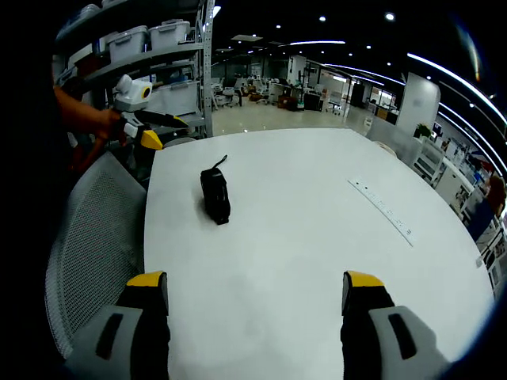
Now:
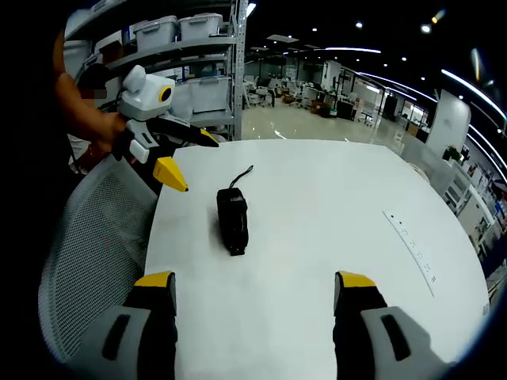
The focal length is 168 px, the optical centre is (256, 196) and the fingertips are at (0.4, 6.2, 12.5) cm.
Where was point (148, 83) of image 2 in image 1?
[133, 85]
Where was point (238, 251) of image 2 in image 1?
[222, 220]
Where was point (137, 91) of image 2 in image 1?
[126, 92]
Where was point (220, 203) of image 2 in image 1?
[203, 181]
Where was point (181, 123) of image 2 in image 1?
[160, 113]
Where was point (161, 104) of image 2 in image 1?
[143, 100]
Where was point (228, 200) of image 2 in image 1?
[210, 176]
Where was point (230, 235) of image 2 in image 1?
[214, 205]
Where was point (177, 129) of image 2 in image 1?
[156, 118]
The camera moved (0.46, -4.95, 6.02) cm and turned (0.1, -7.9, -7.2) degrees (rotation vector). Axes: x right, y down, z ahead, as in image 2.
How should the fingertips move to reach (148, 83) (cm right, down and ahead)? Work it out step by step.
Match in image 1: (133, 85)
Lens distortion: too large to triangulate
Depth by eye ~ 15.5 cm
Right of the camera ~ -14.9 cm
Down from the camera ~ -15.5 cm
From the fingertips = (right, down, depth) - fingertips = (-14.9, -15.5, 15.5) - (0.4, 6.2, 12.5) = (-15.3, -21.7, 3.0) cm
Would the fingertips close on that exact spot? no
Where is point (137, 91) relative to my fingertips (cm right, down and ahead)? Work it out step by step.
Match in image 1: (126, 92)
Lens distortion: too large to triangulate
Depth by eye ~ 15.4 cm
Right of the camera ~ -16.6 cm
Down from the camera ~ -14.6 cm
From the fingertips = (right, down, depth) - fingertips = (-16.6, -14.6, 15.4) - (0.4, 6.2, 12.5) = (-17.0, -20.8, 2.9) cm
Would the fingertips close on that exact spot? no
